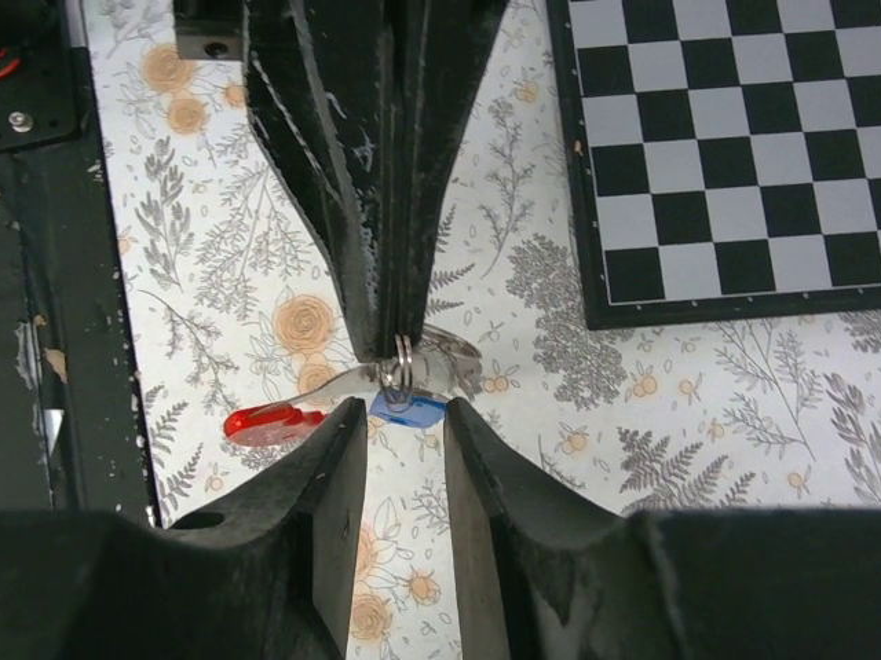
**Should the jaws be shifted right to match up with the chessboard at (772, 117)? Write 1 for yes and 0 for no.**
1

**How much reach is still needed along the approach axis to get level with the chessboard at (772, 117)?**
28.2 cm

